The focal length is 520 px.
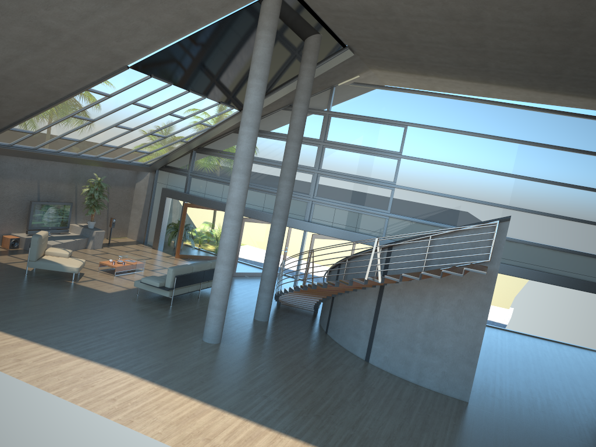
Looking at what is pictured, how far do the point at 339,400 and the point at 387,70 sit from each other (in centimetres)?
994

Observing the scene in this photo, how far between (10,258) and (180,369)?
308 inches

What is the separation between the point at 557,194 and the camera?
1438 centimetres

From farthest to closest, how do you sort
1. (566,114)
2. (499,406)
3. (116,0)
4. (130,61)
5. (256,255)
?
(256,255), (566,114), (130,61), (499,406), (116,0)

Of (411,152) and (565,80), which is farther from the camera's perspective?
(411,152)

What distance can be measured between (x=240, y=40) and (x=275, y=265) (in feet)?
17.0

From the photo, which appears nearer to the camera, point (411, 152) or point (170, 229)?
point (411, 152)

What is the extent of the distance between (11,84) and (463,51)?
32.0ft

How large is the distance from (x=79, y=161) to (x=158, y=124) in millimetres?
3031

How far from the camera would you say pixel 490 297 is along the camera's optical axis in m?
9.66

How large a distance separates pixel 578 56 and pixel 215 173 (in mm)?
11400

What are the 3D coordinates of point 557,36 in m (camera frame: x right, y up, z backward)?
(4.92, 3.53, -9.77)

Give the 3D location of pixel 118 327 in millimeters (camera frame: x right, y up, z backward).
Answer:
(-3591, -2078, -10322)

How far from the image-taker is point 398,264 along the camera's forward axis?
10.6 meters

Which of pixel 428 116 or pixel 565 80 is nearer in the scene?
pixel 565 80

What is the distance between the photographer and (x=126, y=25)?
949 cm

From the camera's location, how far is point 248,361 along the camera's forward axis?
386 inches

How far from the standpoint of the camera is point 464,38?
10.9m

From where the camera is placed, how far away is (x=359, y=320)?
447 inches

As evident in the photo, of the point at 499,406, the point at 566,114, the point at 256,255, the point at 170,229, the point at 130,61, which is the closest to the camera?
the point at 499,406

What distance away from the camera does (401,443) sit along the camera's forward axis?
7.72 meters

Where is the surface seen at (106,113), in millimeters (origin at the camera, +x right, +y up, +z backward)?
(-4843, 2794, -13074)

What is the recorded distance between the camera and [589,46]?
9.99m
